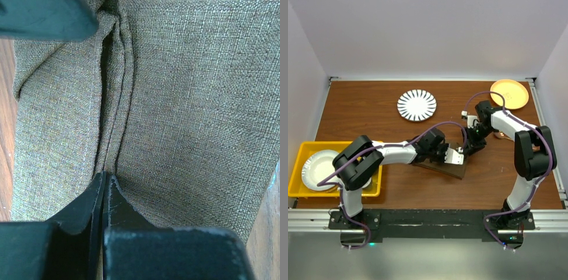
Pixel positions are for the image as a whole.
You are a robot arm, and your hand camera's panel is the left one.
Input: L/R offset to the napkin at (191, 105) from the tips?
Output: Roughly 47 mm right for the napkin at (191, 105).
